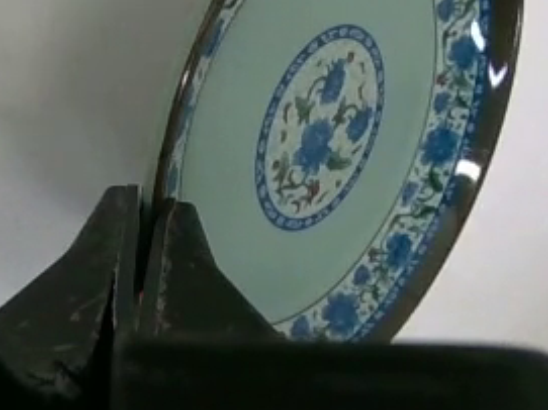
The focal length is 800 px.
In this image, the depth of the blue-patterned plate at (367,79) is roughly 21.2 centimeters.
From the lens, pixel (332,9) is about 19.3 centimeters away.
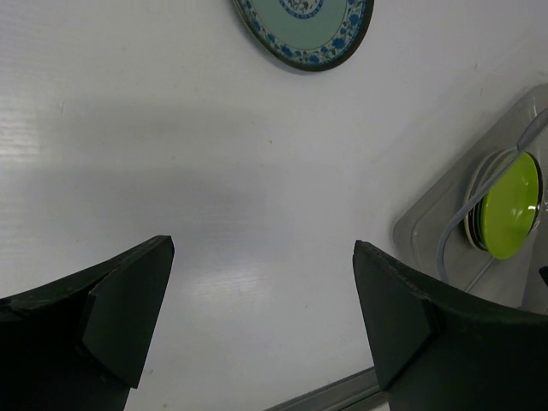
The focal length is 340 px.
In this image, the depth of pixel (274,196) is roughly 31.4 centimeters.
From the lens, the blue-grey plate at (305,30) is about 29.7 centimeters away.
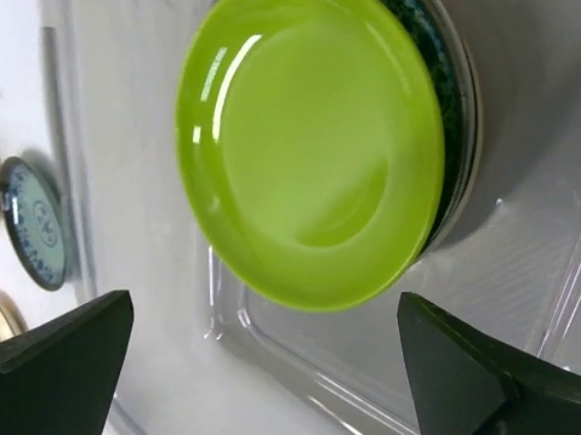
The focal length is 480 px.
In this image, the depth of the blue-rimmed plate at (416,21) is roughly 16.4 centimeters.
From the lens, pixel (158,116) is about 34.6 centimeters away.
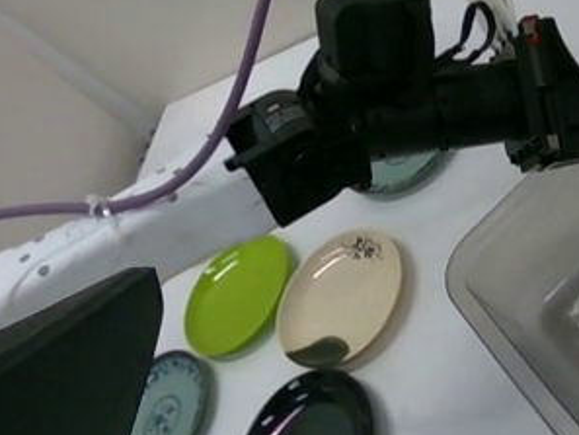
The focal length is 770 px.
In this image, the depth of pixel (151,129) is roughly 134.4 centimeters.
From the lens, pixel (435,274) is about 70.4 centimeters away.
